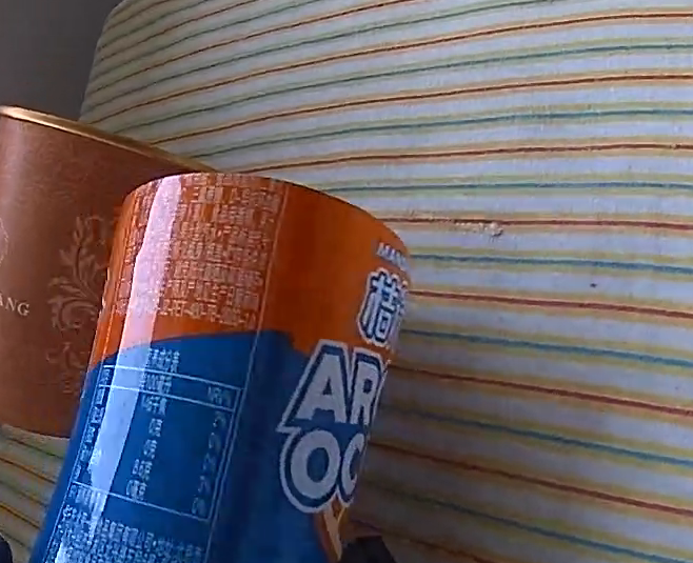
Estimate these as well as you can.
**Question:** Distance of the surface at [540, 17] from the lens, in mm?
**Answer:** 153mm.

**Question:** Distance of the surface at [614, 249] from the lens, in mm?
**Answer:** 128mm.

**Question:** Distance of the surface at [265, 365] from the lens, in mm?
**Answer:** 96mm.

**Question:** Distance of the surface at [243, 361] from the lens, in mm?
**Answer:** 95mm.

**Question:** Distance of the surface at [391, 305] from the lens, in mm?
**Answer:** 114mm.

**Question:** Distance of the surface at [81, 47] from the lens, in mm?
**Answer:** 314mm.

